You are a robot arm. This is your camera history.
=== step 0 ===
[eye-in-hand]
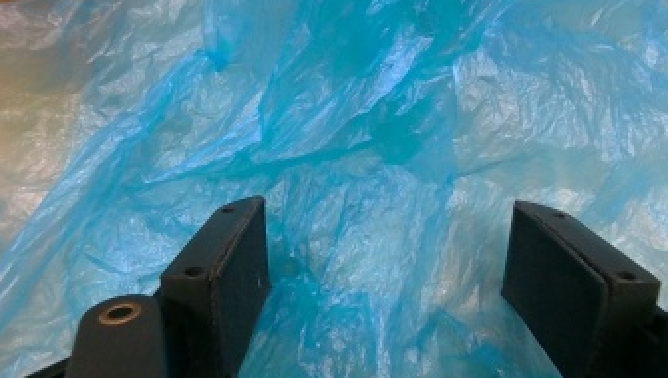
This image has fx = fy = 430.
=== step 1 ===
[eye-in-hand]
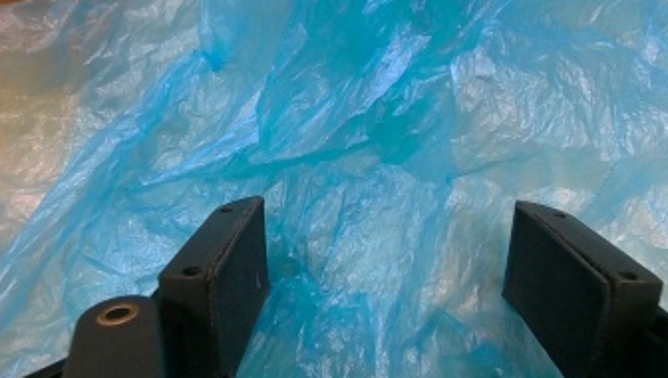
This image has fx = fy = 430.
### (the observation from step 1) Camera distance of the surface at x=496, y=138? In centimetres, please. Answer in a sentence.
The camera sees the surface at x=496, y=138 at a depth of 11.5 cm.

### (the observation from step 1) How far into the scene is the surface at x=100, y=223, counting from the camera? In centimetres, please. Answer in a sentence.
In camera coordinates, the surface at x=100, y=223 has a depth of 10.5 cm.

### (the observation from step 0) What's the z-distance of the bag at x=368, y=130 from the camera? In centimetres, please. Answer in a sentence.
Measured from the camera, the bag at x=368, y=130 is 11.1 cm away.

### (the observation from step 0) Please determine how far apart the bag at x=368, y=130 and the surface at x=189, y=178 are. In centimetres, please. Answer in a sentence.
The direct distance between the bag at x=368, y=130 and the surface at x=189, y=178 works out to 4.6 cm.

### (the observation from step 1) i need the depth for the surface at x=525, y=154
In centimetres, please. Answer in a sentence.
Seen from the camera, the surface at x=525, y=154 lies at a depth of 11.6 cm.

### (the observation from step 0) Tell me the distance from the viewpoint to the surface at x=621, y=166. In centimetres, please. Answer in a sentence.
Relative to the camera, the surface at x=621, y=166 sits at a depth of 11.8 cm.

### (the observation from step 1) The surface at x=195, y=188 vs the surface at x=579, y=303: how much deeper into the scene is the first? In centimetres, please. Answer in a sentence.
Compared with the surface at x=579, y=303, the surface at x=195, y=188 is farther from the lens by 4.2 cm.

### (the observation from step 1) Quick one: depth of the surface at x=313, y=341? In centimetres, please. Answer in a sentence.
The distance between the lens and the surface at x=313, y=341 is 10.0 cm.

